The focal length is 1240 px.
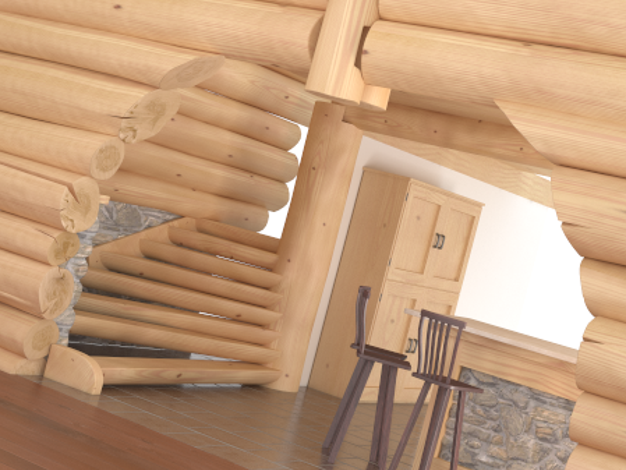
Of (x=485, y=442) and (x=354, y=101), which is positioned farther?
(x=485, y=442)

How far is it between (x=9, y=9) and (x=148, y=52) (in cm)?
168

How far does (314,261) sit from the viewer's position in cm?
1243

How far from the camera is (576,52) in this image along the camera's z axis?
760cm

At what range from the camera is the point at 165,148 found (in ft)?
40.6

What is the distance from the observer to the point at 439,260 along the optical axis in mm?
13783

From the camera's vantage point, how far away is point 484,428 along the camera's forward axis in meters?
9.40

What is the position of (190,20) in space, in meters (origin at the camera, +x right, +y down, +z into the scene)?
(-0.91, -1.59, 9.17)

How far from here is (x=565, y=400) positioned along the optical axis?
9.06m

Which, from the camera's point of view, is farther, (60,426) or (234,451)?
(234,451)

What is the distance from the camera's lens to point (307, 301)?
40.8ft

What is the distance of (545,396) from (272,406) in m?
3.02

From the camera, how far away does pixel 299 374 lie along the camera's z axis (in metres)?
12.5

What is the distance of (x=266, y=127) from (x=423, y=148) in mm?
1836

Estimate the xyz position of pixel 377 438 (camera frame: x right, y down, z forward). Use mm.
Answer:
(512, 1620, 9838)

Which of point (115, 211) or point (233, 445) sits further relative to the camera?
point (115, 211)

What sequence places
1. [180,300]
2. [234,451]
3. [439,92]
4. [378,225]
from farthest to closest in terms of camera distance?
[378,225]
[180,300]
[234,451]
[439,92]

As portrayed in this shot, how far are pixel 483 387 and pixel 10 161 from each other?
417 cm

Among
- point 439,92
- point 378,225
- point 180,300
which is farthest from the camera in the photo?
point 378,225

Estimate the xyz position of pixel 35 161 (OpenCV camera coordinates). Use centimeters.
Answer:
(-224, -60, 1009)

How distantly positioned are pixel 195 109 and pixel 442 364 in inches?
190

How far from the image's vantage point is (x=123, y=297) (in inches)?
492

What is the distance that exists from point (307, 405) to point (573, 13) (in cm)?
551
